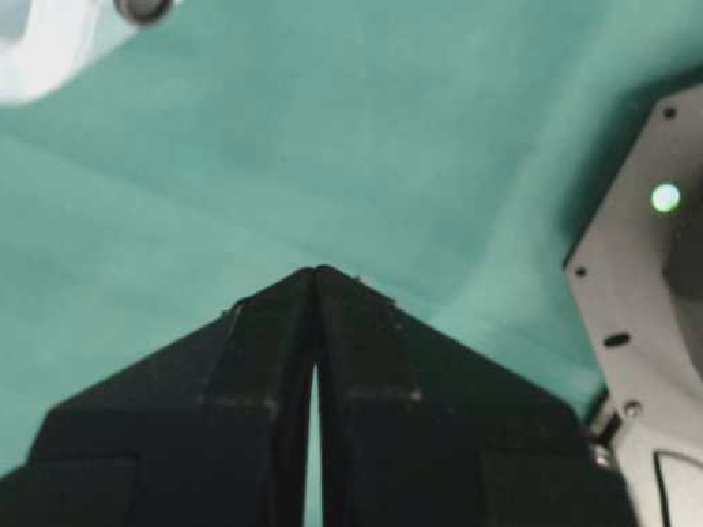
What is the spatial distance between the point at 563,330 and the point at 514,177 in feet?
0.279

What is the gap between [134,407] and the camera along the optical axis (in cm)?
8.9

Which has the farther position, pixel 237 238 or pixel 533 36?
pixel 237 238

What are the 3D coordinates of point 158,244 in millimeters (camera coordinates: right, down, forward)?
(-97, -10, 444)

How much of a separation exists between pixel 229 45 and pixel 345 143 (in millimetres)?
69

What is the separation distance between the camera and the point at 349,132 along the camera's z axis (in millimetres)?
409

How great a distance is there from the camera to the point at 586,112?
39.6 cm

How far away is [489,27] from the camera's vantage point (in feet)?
1.258

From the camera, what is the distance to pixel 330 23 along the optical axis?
387 millimetres

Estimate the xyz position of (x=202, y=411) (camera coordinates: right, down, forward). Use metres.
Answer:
(-0.015, 0.015, 0.088)

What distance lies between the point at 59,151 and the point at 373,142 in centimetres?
15.3

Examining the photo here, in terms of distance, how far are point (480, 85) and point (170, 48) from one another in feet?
0.460

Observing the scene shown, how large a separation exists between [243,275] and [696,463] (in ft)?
0.797

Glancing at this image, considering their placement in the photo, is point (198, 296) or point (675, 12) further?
point (198, 296)

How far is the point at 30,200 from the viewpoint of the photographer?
1.438 feet

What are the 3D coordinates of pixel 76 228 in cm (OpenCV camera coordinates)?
(-13.9, -1.8, 44.3)

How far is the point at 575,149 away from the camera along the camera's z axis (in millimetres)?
404

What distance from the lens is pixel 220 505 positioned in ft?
0.257

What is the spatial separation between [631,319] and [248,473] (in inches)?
14.00

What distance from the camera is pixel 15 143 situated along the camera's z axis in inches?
16.71

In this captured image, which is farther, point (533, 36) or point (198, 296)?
point (198, 296)
